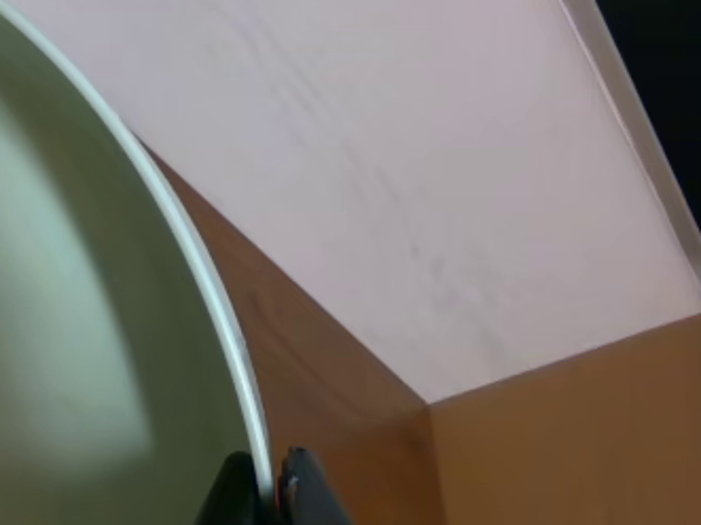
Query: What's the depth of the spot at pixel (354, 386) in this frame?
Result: ~80.1 centimeters
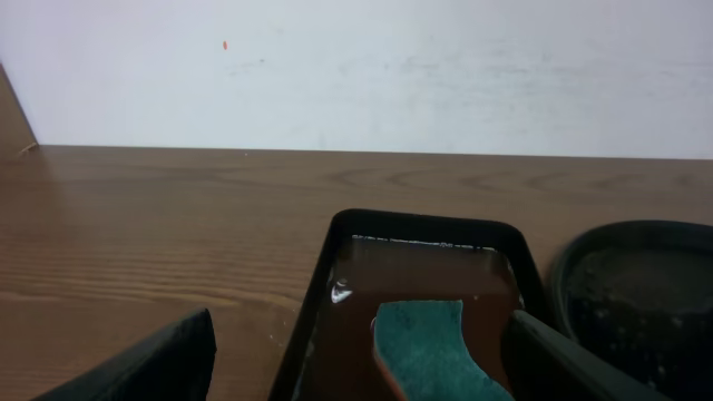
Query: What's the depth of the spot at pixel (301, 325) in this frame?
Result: ~27.1 centimeters
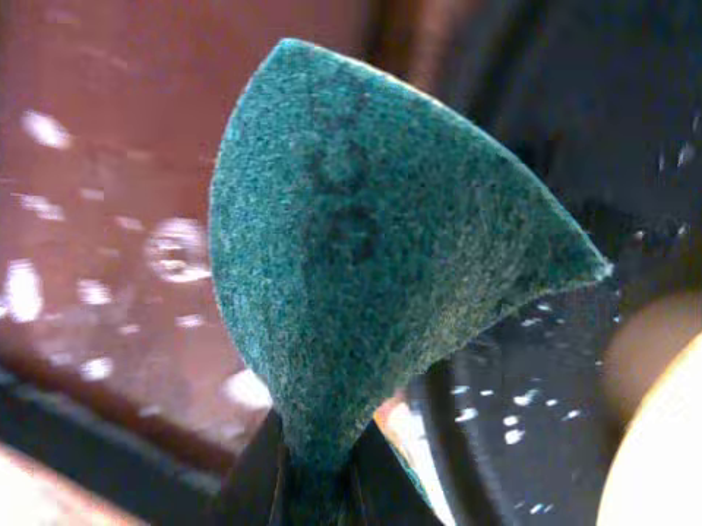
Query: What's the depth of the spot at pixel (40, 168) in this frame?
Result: ~20.1 centimeters
